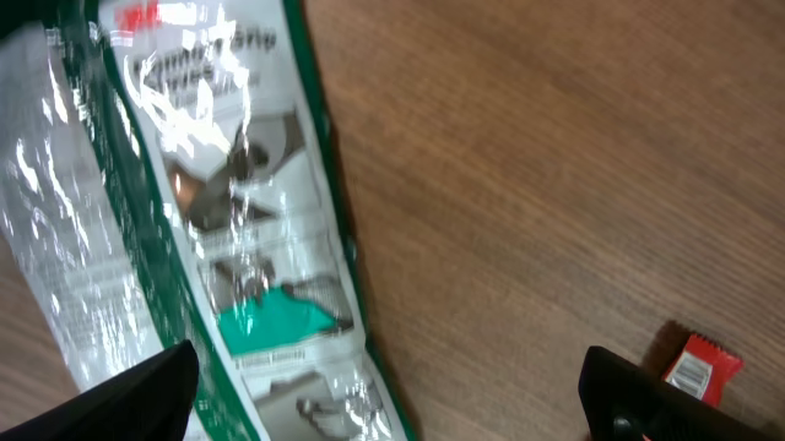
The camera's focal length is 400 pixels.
State the distance between the gripper fingertips and the red packet @ 704,368. (Unit: centimeters) Number only.
14.2

